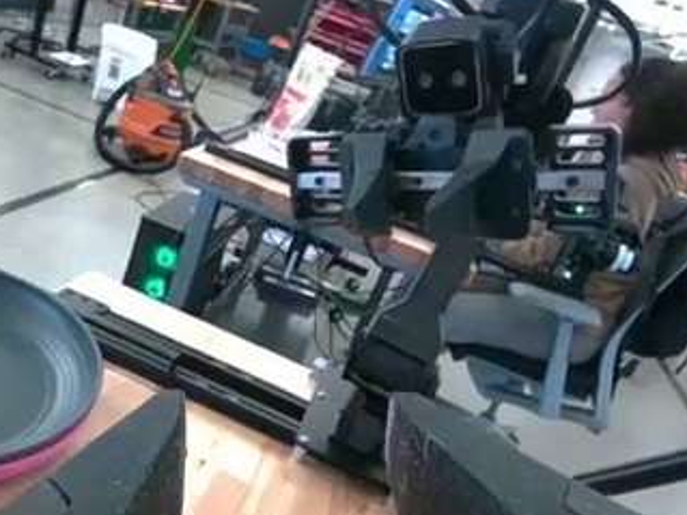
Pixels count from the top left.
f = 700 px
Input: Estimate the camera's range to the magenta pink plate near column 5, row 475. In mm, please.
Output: 309 millimeters.
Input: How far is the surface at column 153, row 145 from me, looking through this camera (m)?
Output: 4.438 meters.
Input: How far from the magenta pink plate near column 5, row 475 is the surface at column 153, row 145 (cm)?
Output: 434.6 centimeters.
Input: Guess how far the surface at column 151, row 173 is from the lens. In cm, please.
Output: 435.3 centimeters.
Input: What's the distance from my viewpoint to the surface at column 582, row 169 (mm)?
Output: 390 millimeters.
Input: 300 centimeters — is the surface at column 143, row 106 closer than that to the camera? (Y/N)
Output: N.
